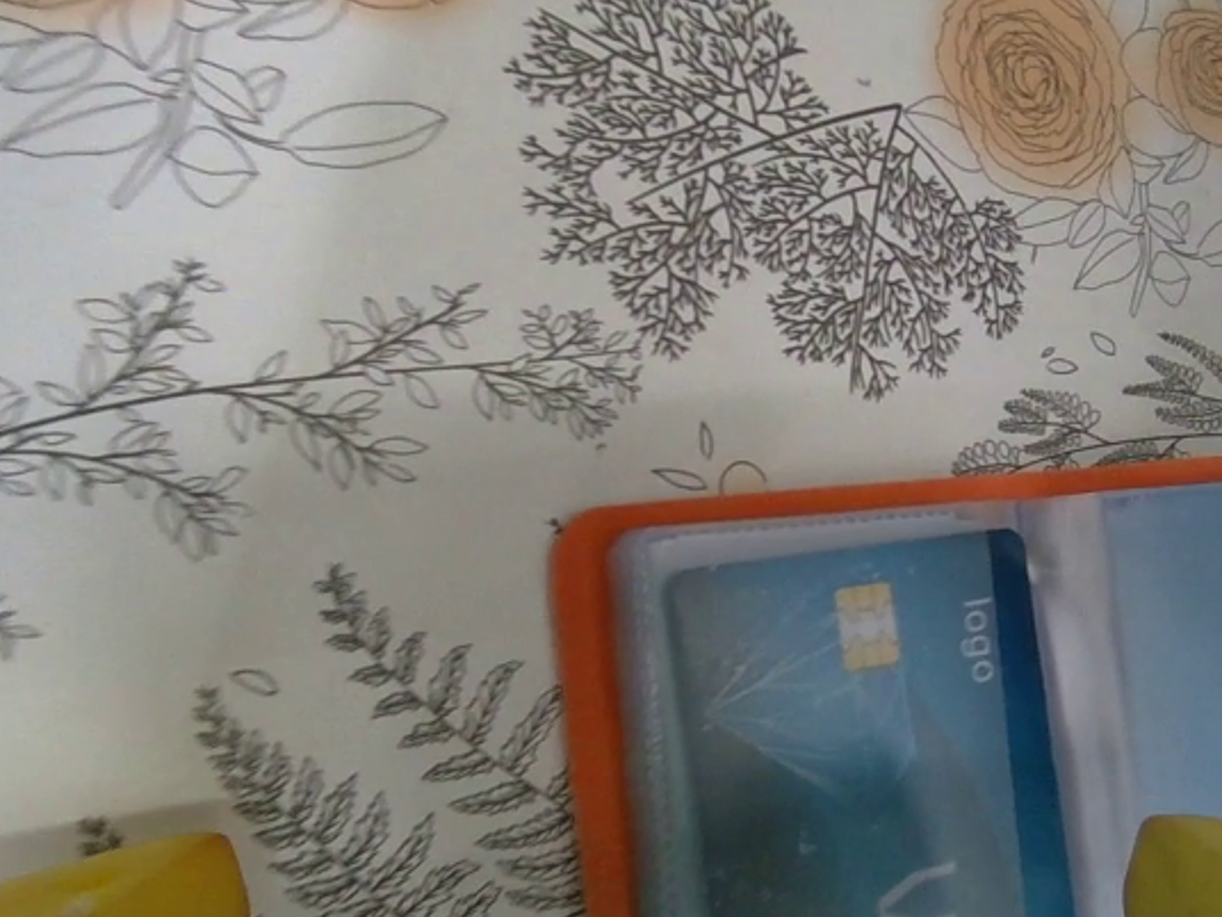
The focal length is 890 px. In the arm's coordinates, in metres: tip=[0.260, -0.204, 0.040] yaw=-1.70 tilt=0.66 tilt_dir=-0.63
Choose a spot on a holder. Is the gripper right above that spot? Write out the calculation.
Holder: at (584, 794)
Spot straight below the gripper: (630, 835)
Gap right in the picture ≈ -0.005 m
Gap up in the picture ≈ 0.004 m
Picture right, in the arm's axes = (cos(yaw), sin(yaw)) = (cos(-1.70), sin(-1.70)) = (-0.129, -0.992)
Picture up, in the arm's axes = (-sin(yaw), cos(yaw)) = (0.992, -0.129)
Move = gap right × picture right + gap up × picture up = -0.005 × (-0.129, -0.992) + 0.004 × (0.992, -0.129) = (0.005, 0.004) m
Goal = tip + move = (0.260, -0.204) + (0.005, 0.004) = (0.265, -0.200) m
Length of the move = √(0.005² + 0.004²) = 0.006 m
Lined up (within 0.02 m)? 0.006 < 0.02, so yes
